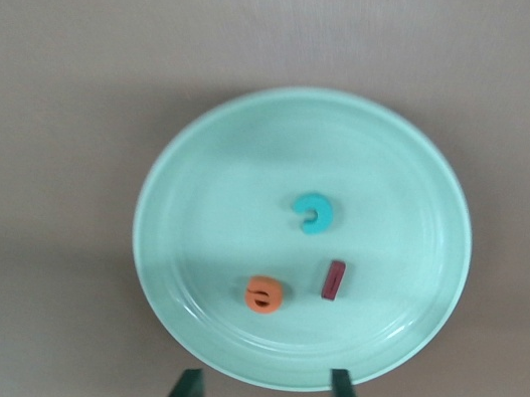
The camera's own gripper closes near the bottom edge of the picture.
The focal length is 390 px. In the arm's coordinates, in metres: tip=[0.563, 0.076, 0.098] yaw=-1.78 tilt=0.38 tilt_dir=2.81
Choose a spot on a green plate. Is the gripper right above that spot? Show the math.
Green plate: at (217, 224)
Where the gripper would land: (282, 266)
Gap right in the picture ≈ -0.039 m
Gap up in the picture ≈ 0.030 m
Picture right, in the arm's axes = (cos(yaw), sin(yaw)) = (cos(-1.78), sin(-1.78)) = (-0.208, -0.978)
Picture up, in the arm's axes = (-sin(yaw), cos(yaw)) = (0.978, -0.208)
Move = gap right × picture right + gap up × picture up = -0.039 × (-0.208, -0.978) + 0.030 × (0.978, -0.208) = (0.037, 0.032) m
New position = tip + move = (0.563, 0.076) + (0.037, 0.032) = (0.600, 0.108) m
Length of the move = √(0.037² + 0.032²) = 0.049 m
Lined up (within 0.02 m)? 0.049 ≥ 0.02, so no
